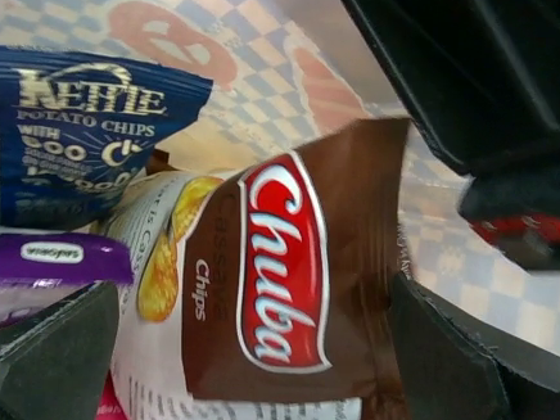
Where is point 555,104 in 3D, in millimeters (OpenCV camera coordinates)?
(42, -16, 78)

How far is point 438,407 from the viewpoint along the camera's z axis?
0.342 ft

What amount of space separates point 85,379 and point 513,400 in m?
0.097

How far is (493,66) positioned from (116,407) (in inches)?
9.12

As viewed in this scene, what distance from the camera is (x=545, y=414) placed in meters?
0.066

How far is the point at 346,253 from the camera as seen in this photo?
5.86 inches

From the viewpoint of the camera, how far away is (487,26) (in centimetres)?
8.2

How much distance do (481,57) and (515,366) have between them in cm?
5.2

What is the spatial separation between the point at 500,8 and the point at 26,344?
10.3cm

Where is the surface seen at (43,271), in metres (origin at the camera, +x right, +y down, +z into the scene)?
(-0.101, 0.026, 0.210)

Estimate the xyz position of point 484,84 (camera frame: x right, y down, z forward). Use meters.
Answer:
(0.037, -0.022, 0.090)

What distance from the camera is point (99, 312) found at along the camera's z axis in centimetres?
13.0

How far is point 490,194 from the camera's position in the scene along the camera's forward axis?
8.8 centimetres

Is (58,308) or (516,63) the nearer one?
(516,63)

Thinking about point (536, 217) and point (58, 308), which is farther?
point (58, 308)

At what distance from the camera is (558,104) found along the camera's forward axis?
3.05 inches

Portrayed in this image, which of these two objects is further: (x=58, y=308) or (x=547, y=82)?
(x=58, y=308)

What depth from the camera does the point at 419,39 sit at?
9.3 centimetres

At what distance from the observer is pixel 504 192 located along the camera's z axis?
0.280ft

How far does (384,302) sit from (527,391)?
0.080 m

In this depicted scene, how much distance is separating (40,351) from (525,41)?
104 millimetres
